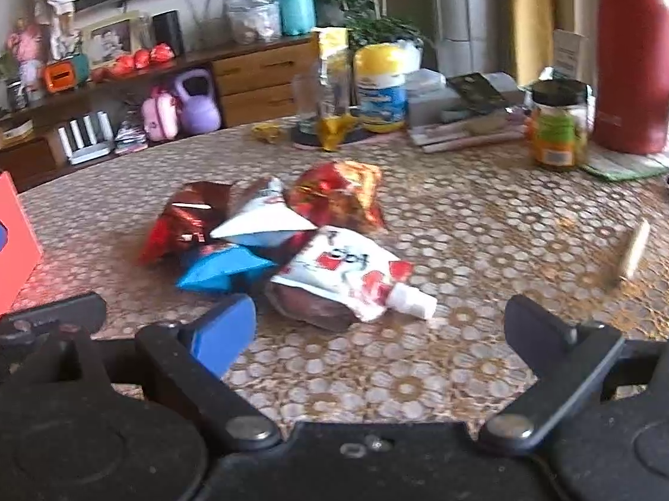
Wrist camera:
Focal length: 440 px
In real life, the yellow-lidded bottle located at (379, 65) is about 11.2 cm long.
From the look of it, the jar located at (561, 102) is 40.0 cm from the camera.
The breadth of the yellow-lidded bottle located at (379, 65) is about 5.9 cm.
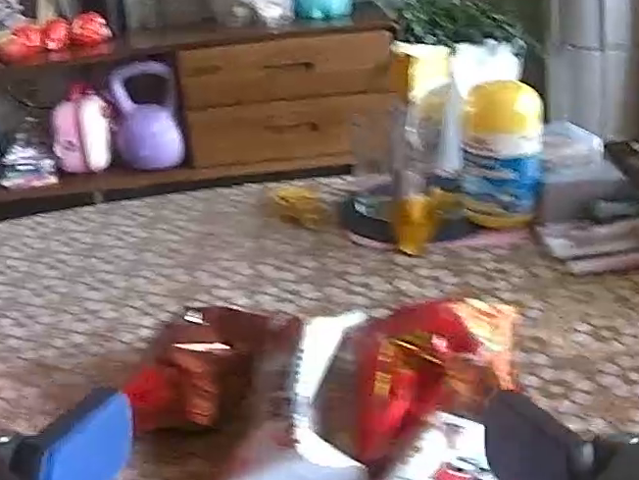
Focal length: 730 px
From the look of it, the yellow-lidded bottle located at (503, 112) is 51.6 cm from the camera.
